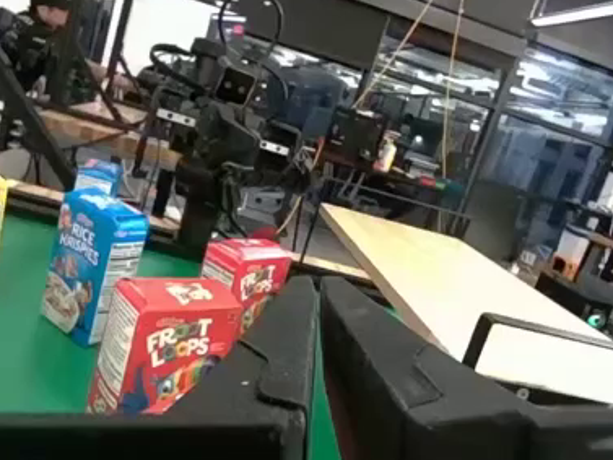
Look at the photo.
front-most of point [592, 286], point [478, 176]: point [592, 286]
measured depth of point [444, 52] (m): 4.35
estimated 3D distance, point [444, 52] to point [443, 121] (m): 0.55
point [443, 121] z-depth (m): 4.47
point [460, 119] depth estimate (m): 4.50
point [412, 83] z distance from camera (m): 4.34
distance from camera to point [542, 47] (m): 4.53
3D dist point [460, 119] to point [592, 286] (m): 1.78
